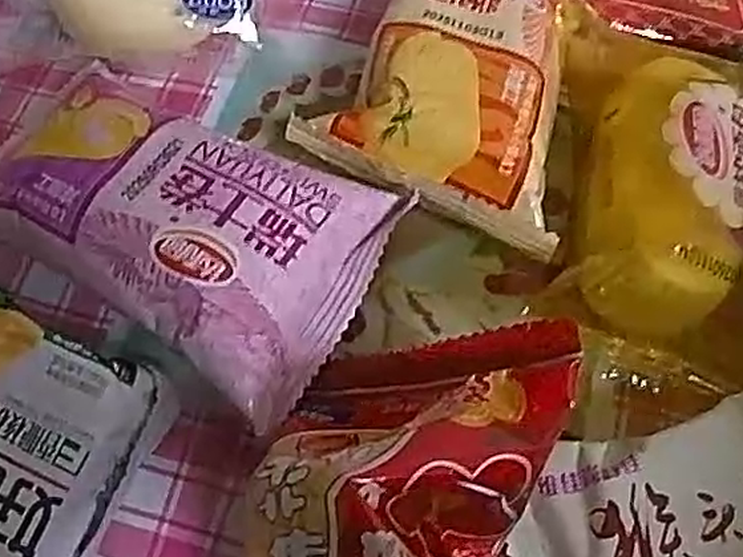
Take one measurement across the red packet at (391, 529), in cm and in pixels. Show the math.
Actual span ~ 4.6 cm
Edges: (244, 506), (504, 548)
Span in pixels = sqrt((504 - 244)**2 + (548 - 506)**2) = 263 px
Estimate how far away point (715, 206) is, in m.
0.164
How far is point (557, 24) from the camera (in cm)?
20.2
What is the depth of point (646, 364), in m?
0.179
